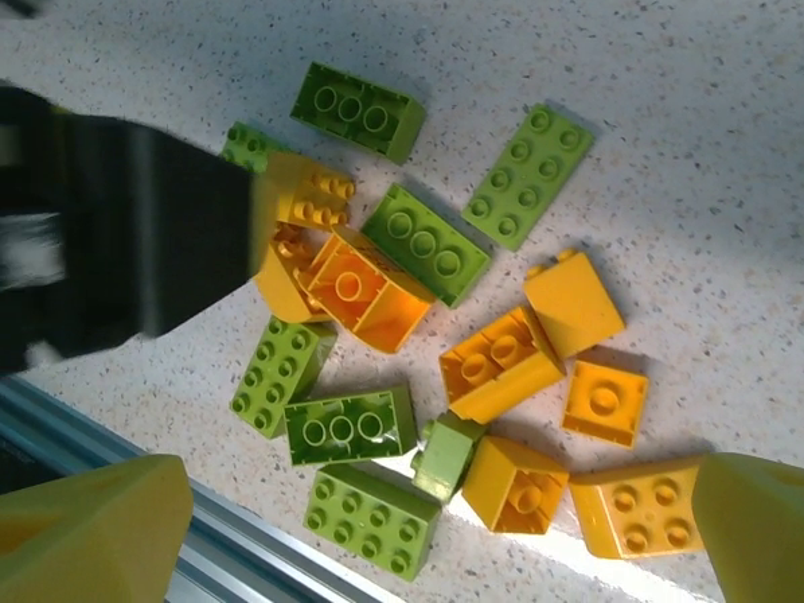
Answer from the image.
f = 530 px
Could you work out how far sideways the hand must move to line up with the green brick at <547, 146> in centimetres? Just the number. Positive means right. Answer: 5.1
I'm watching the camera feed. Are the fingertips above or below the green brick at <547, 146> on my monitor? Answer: Below.
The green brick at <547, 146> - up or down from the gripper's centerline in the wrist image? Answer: up
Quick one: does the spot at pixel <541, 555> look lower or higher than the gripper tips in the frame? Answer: Lower.
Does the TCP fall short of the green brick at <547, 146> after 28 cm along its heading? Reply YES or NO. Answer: NO.
